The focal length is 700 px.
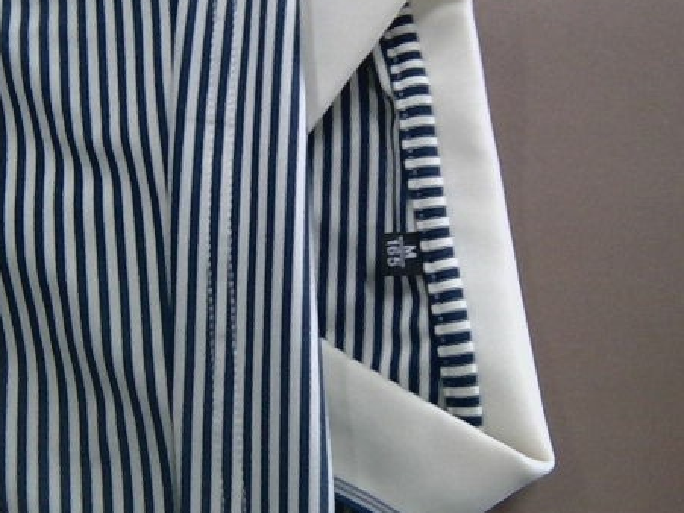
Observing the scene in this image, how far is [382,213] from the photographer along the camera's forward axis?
0.225 metres

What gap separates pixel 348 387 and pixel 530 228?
0.080 m

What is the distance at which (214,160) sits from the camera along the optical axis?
21.5 cm

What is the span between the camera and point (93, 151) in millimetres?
225

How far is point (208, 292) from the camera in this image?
0.210 meters

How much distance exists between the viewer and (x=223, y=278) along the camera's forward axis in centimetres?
21.0

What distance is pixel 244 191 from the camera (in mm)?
212

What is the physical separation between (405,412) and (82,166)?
0.129m

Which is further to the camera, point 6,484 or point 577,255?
point 577,255

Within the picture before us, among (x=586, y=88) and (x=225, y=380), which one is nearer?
(x=225, y=380)

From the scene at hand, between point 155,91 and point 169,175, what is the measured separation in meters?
0.030

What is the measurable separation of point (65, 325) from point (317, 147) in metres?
0.097

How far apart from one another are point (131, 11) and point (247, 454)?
0.149m

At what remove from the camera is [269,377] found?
205mm

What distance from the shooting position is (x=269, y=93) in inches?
8.47

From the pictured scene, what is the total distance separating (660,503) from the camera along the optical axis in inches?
8.76

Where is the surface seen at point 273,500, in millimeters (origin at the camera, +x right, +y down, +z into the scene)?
(-20, 71, 201)

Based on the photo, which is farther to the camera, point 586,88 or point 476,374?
point 586,88

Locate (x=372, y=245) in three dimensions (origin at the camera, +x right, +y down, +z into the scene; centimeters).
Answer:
(1.0, -0.4, 22.5)

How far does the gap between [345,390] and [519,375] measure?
0.054 metres

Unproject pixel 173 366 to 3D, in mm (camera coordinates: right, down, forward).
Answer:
(-51, 33, 210)
